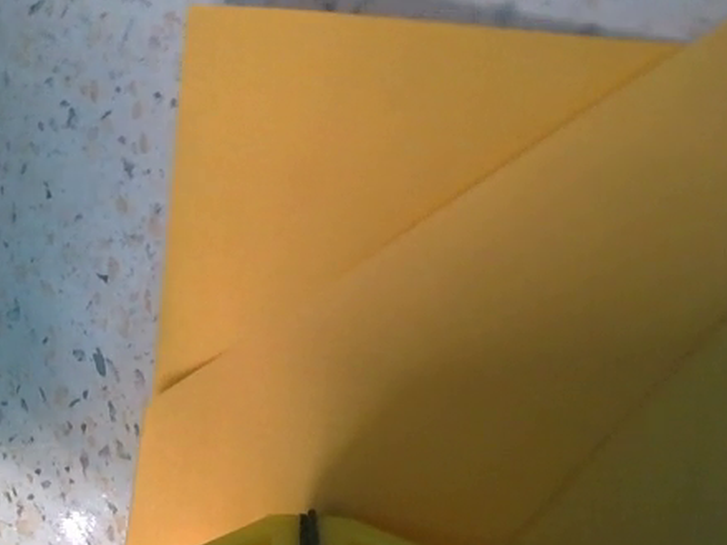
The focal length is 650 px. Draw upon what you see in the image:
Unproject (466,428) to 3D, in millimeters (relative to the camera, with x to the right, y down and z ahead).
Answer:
(13, 19, 80)

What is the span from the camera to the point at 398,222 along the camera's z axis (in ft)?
0.271

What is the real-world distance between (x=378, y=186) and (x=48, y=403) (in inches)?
3.39

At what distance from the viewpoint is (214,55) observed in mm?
93

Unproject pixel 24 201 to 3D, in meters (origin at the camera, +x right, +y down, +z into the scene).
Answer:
(-0.067, -0.014, 0.123)

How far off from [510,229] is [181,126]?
52mm

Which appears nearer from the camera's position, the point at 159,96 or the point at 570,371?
the point at 570,371

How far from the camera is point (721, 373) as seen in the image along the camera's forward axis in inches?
2.73

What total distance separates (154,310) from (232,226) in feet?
0.085

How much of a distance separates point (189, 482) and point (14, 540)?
0.064 meters

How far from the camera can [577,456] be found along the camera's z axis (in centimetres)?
7.6

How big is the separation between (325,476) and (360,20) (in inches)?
2.39

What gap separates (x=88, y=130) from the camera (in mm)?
113

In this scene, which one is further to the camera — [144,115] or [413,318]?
[144,115]

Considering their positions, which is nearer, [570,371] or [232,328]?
[570,371]

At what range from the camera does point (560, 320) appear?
7.5 centimetres

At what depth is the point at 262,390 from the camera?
93 mm

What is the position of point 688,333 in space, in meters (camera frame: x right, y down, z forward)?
(0.034, 0.006, 0.070)

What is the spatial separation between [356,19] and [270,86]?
15 mm

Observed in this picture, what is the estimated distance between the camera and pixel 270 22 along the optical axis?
0.291ft

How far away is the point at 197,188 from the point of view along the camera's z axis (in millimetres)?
97
